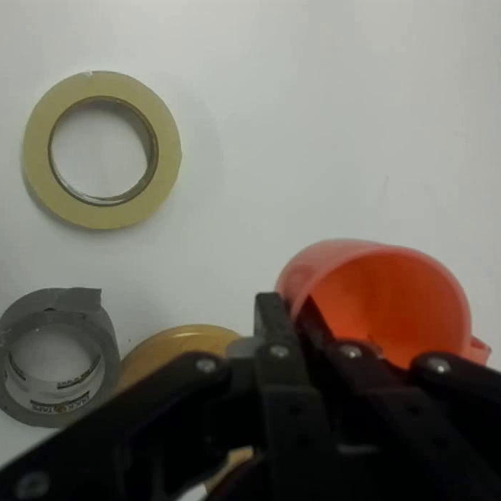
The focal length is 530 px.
Which one, the tan tape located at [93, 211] or the orange cup, is not the leftmost of the two?
the orange cup
If this photo were printed on thin paper and held up to a light, would the tan tape look to the left or right of the orange cup when seen from the back?
right
Of the statements the tan tape is nearer or the orange cup is nearer, regarding closeness to the lens, which one is an error?
the tan tape is nearer
